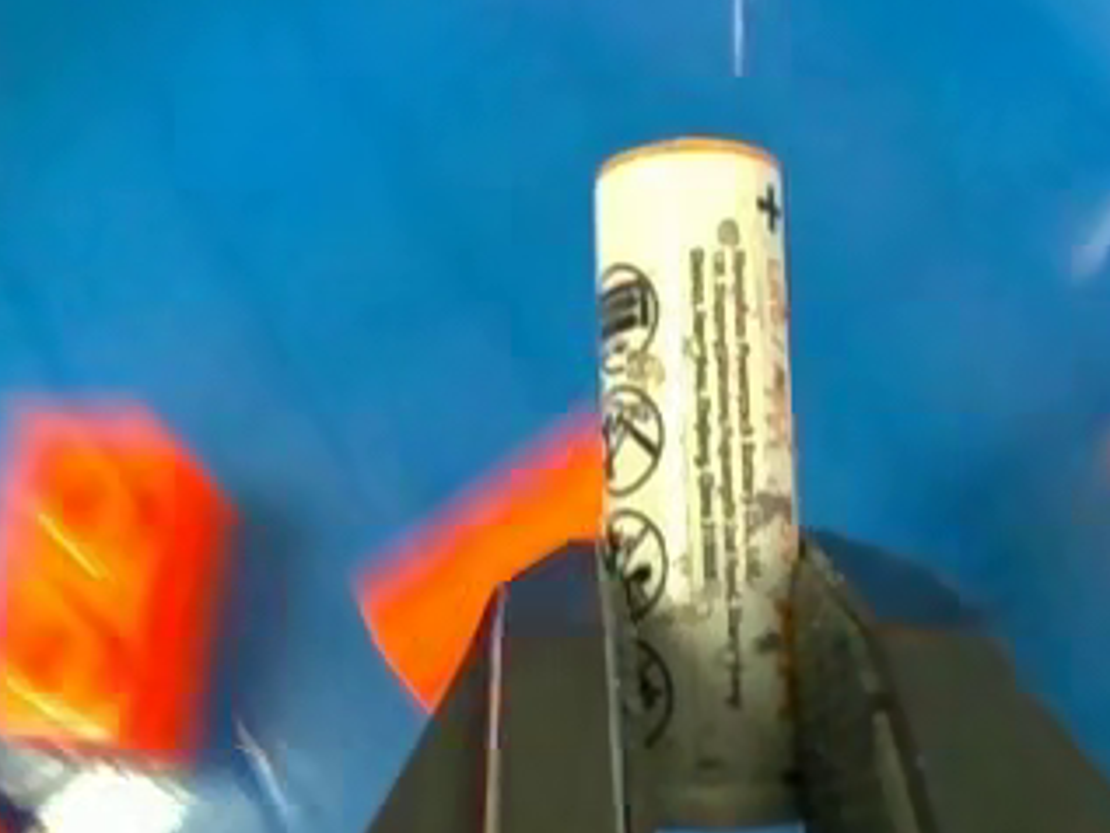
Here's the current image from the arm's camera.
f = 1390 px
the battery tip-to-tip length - 50 millimeters
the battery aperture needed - 13 millimeters
